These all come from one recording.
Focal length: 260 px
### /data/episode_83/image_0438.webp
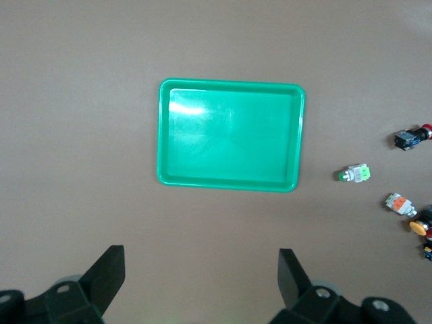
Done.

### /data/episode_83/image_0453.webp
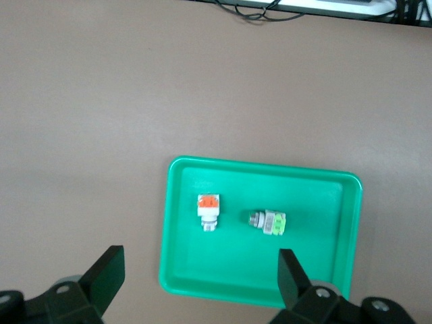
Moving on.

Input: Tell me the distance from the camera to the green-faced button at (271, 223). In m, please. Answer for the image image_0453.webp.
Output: Depth: 0.450 metres.
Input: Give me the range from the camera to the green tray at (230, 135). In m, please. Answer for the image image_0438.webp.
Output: Around 0.637 metres.
